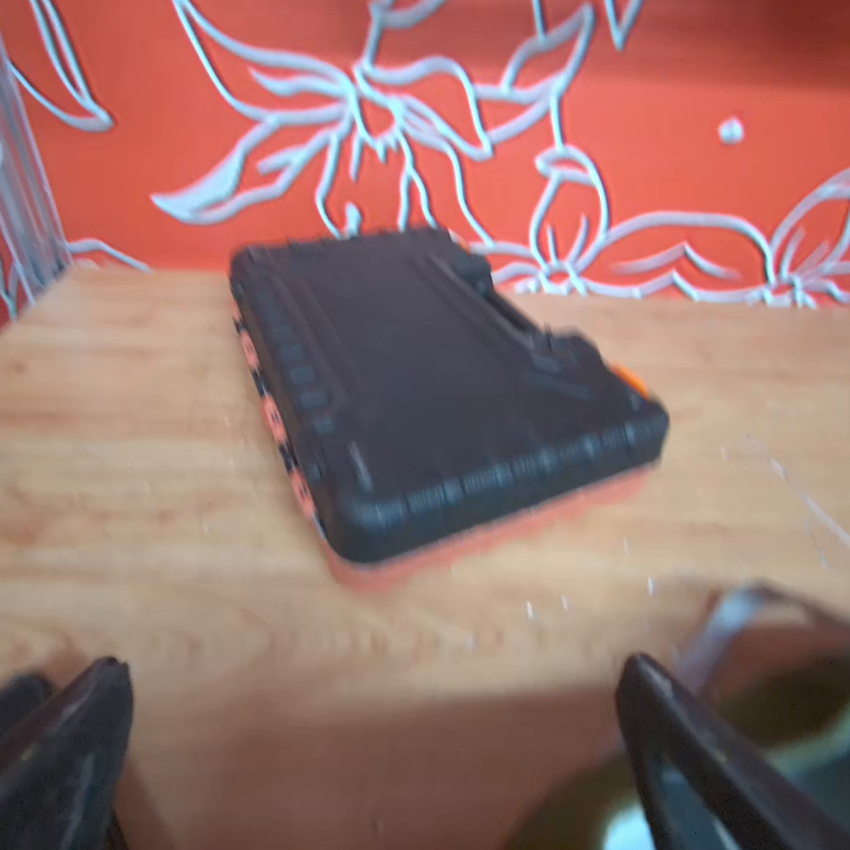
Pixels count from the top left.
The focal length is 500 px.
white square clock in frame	no
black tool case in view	yes
